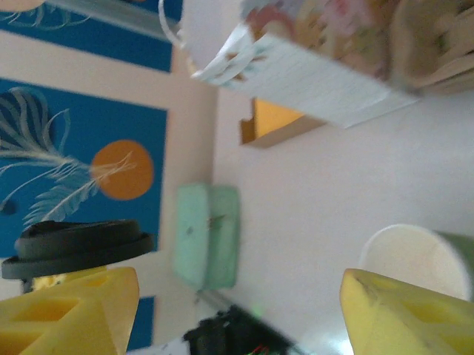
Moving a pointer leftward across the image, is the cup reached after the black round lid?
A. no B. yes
A.
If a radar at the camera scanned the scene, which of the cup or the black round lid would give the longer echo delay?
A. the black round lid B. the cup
B.
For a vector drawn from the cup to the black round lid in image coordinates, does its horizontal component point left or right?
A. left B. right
A.
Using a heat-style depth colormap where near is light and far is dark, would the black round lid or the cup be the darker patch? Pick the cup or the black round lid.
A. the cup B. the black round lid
A.
